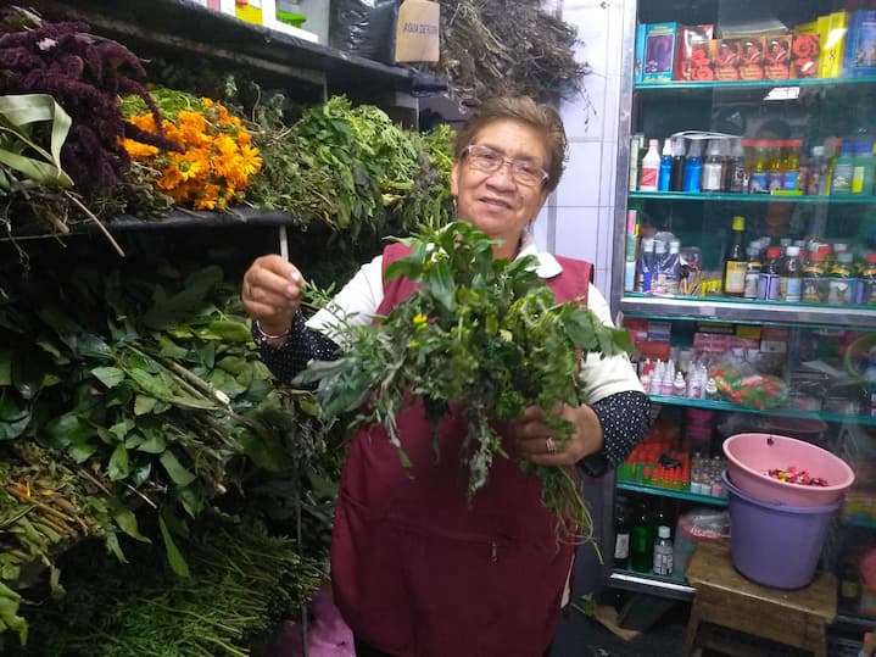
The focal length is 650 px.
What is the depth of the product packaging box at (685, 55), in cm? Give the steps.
Edge pixels: (691, 25), (687, 80)
Physical size ≈ 22.2 cm
Apparent size = √((691 - 687)² + (80 - 25)²) = 55 px
Distance = focal length · physical size / apparent size = 650 · 22.2 / 55 = 262.4 cm
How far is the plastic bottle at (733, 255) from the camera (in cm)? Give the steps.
Edge pixels: (739, 215), (733, 296)
Physical size ≈ 33.2 cm
Apparent size = √((739 - 733)² + (296 - 215)²) = 81 px
Distance = focal length · physical size / apparent size = 650 · 33.2 / 81 = 266.4 cm
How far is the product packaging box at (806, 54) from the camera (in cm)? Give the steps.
Edge pixels: (805, 32), (805, 78)
Physical size ≈ 17.4 cm
Apparent size = 78 - 32 = 46 px
Distance = focal length · physical size / apparent size = 650 · 17.4 / 46 = 245.9 cm
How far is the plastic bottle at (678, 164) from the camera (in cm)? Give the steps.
Edge pixels: (679, 136), (677, 191)
Physical size ≈ 22.4 cm
Apparent size = √((679 - 677)² + (191 - 136)²) = 55 px
Distance = focal length · physical size / apparent size = 650 · 22.4 / 55 = 264.7 cm
